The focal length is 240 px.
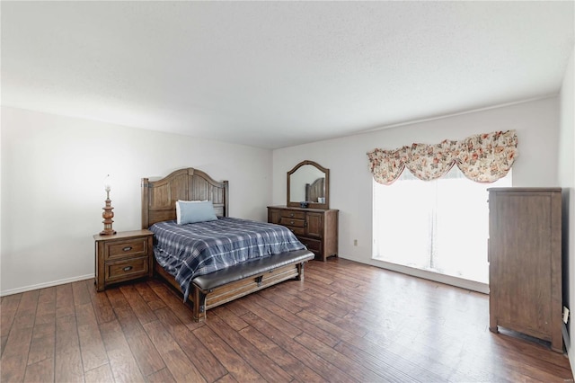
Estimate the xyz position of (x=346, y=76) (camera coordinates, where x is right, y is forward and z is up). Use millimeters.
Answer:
(538, 2186, 1047)

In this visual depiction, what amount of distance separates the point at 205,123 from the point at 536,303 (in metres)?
4.32

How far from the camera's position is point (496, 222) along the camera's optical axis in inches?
89.7

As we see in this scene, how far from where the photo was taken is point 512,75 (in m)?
2.19

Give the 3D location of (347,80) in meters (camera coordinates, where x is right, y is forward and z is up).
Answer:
(0.56, 2.26, 1.05)

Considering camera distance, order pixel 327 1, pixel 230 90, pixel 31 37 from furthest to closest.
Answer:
1. pixel 230 90
2. pixel 31 37
3. pixel 327 1

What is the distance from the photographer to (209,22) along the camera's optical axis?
1.47 m

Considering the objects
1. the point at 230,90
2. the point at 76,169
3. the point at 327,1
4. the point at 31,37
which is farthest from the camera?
the point at 76,169

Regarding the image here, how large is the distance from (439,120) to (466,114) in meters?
0.32

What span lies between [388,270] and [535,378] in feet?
7.43

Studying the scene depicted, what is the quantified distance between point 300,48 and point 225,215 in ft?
12.8

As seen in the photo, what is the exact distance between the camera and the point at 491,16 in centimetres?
143

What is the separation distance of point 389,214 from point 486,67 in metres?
2.46

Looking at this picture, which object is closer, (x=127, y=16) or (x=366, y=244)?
(x=127, y=16)

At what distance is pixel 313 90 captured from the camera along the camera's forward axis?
249 cm

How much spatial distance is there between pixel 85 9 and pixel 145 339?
95.5 inches

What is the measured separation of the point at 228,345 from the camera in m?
2.01

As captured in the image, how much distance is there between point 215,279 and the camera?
7.97 feet

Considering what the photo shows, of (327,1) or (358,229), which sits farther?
(358,229)

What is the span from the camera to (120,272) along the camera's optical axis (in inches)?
126

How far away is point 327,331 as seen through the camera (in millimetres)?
2209

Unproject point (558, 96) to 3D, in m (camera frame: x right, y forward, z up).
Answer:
(2.95, 2.60, 1.03)

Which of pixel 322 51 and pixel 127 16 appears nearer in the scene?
pixel 127 16
